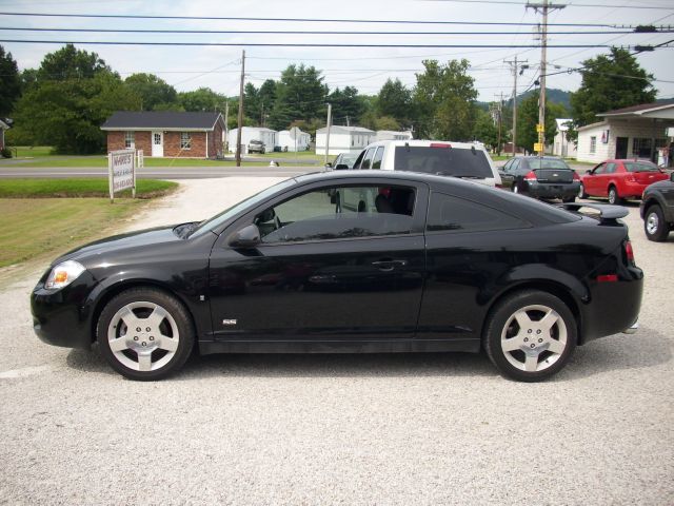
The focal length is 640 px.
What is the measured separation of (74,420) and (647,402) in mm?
3931

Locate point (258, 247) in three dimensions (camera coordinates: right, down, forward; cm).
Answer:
(-60, -4, 491)

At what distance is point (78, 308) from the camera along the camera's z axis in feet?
15.9

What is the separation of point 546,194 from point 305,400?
685 inches

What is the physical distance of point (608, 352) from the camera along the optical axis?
18.9ft

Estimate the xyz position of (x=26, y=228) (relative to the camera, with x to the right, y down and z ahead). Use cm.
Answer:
(-708, -57, 1473)

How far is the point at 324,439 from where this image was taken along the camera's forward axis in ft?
13.0

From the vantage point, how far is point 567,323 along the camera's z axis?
489 centimetres

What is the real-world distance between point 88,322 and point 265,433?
1752mm

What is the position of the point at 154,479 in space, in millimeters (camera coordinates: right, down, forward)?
(-985, 1217, 3475)

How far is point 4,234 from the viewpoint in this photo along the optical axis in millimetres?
13844

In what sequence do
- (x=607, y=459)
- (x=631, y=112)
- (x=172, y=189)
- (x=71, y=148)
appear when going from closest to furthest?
(x=607, y=459) → (x=172, y=189) → (x=631, y=112) → (x=71, y=148)

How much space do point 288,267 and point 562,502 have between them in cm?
247

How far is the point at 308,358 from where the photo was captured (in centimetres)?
549

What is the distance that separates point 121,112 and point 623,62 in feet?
163

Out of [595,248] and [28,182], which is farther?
[28,182]

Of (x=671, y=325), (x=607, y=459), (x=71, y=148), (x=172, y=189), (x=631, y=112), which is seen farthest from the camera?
(x=71, y=148)

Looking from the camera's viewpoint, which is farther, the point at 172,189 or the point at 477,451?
the point at 172,189

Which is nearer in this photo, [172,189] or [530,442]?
[530,442]

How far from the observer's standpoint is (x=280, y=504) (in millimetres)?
3236

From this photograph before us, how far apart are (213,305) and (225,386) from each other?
0.61 metres

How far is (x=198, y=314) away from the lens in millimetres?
4855

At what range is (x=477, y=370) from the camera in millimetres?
5230
